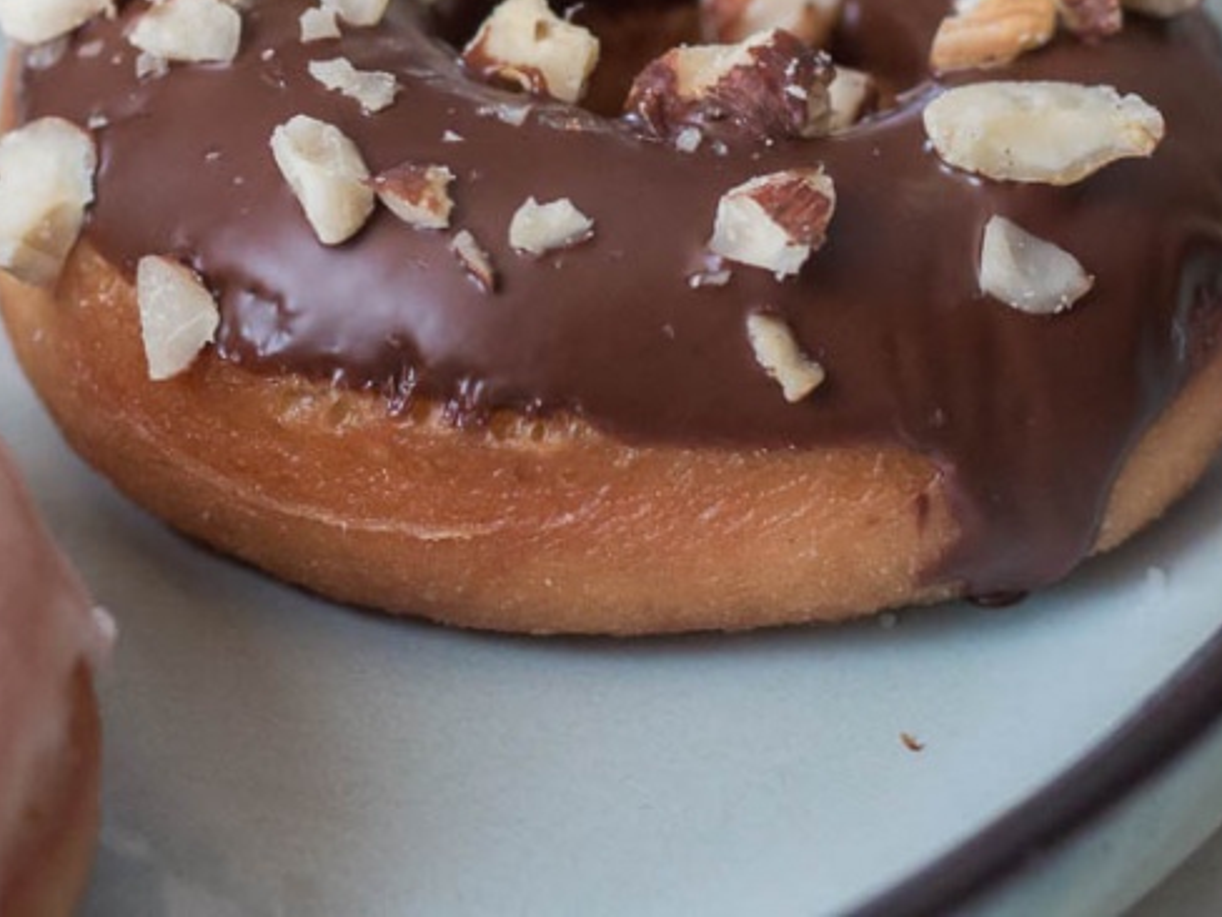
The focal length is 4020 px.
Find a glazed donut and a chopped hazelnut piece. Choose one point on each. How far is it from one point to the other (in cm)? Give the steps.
Glazed donut: pixel (634, 191), depth ≈ 25.1 cm
Chopped hazelnut piece: pixel (1040, 131), depth ≈ 25.4 cm
Offset in the image plane ≈ 2.6 cm
Depth offset = 25.4 - 25.1 = 0.3 cm
Straight-line distance = sqrt(offset in the image plane^2 + depth offset^2) = sqrt(2.6^2 + 0.3^2) = 2.6 cm
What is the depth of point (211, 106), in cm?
25.8
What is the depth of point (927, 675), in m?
0.257
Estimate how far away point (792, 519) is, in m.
0.251
